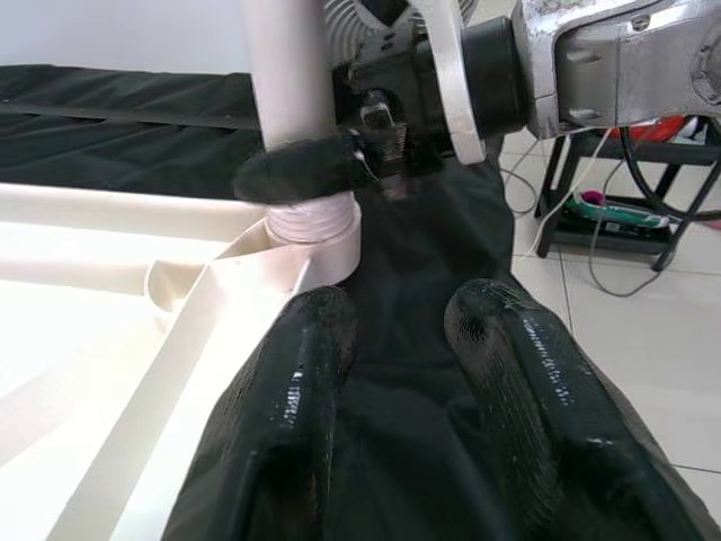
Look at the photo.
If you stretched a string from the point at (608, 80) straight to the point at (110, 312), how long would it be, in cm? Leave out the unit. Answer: 27.3
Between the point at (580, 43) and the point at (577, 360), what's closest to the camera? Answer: point at (577, 360)
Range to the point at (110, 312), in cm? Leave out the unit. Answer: 26.7
